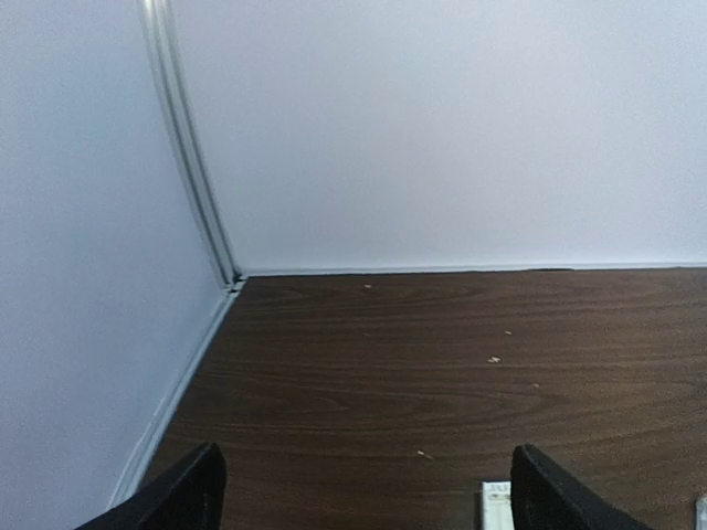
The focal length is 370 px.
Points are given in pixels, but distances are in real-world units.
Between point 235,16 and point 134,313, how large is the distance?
16.05 inches

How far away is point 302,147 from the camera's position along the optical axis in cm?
49.4

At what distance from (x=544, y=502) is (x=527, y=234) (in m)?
0.505

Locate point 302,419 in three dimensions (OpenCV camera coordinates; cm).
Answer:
(-6.2, 14.6, 35.6)

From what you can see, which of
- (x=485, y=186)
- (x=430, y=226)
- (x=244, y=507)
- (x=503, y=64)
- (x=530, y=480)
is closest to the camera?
(x=530, y=480)

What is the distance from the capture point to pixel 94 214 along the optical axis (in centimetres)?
32.9

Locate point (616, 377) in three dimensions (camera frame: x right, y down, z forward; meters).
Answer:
(0.284, 0.113, 0.339)

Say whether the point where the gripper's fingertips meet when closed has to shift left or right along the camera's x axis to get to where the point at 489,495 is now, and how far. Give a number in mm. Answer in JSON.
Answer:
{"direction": "right", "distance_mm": 99}

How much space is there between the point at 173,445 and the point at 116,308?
0.545ft

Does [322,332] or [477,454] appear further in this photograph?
[322,332]

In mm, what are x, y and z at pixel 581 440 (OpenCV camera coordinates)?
(209, 157, 290)

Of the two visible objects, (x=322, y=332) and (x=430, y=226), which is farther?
(x=430, y=226)

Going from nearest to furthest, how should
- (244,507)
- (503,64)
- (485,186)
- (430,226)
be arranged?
1. (244,507)
2. (503,64)
3. (485,186)
4. (430,226)

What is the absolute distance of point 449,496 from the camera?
0.272 metres

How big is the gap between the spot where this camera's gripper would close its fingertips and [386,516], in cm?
22.6

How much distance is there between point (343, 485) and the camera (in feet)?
0.959

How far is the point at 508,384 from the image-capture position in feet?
1.185

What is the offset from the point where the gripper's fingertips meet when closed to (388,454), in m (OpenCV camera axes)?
(0.022, 0.111, 0.222)

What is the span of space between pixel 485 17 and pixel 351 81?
19.3 cm

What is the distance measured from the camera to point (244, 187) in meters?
0.536

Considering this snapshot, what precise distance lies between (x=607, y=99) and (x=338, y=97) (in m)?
0.370

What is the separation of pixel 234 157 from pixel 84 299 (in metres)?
0.300

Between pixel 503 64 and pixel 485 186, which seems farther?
pixel 485 186

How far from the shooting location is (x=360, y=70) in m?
0.428

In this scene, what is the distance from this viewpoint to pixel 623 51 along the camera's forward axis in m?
0.353

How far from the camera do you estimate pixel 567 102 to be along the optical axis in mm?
409

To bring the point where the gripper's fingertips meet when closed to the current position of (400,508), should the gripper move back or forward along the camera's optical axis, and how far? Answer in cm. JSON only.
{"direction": "forward", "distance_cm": 17.6}
